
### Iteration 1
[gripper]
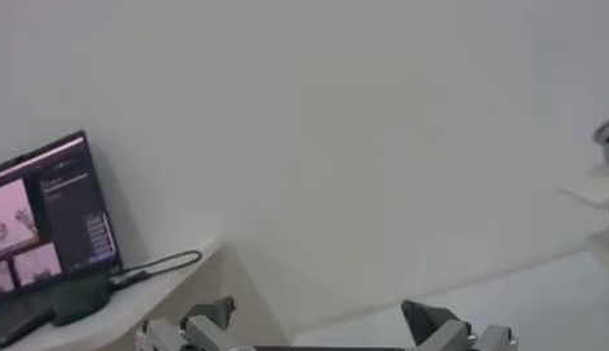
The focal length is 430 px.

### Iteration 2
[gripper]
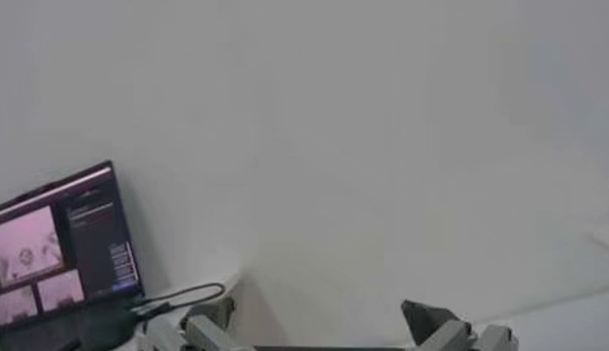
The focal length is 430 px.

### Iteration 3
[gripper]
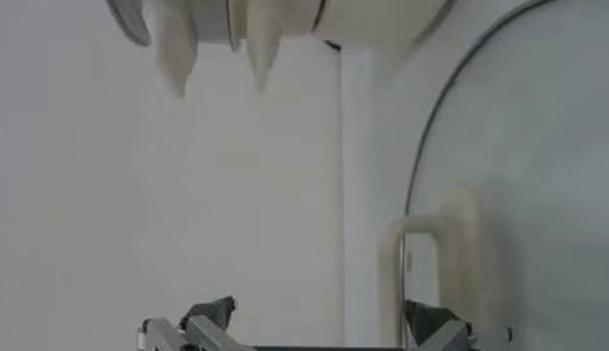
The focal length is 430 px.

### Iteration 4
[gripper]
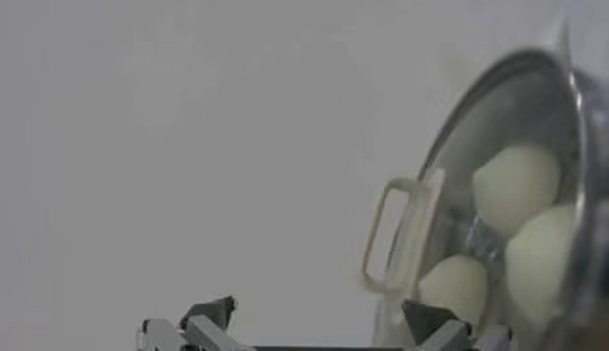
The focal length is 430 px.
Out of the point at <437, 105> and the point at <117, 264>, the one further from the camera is the point at <437, 105>.
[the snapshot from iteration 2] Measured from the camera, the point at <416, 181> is 70 cm away.
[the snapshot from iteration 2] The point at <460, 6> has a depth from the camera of 67 cm.
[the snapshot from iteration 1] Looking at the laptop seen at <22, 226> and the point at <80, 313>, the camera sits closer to the point at <80, 313>.
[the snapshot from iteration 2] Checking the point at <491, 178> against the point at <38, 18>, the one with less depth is the point at <491, 178>.
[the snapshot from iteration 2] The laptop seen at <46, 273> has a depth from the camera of 82 cm.
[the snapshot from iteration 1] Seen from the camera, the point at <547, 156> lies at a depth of 66 cm.
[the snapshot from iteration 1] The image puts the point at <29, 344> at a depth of 49 cm.
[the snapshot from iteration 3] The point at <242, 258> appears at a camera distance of 60 cm.
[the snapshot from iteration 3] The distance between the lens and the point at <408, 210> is 37 cm.
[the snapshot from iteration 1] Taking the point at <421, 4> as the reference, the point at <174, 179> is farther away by 11 cm.
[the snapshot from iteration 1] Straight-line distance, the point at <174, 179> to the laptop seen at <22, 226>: 32 cm.
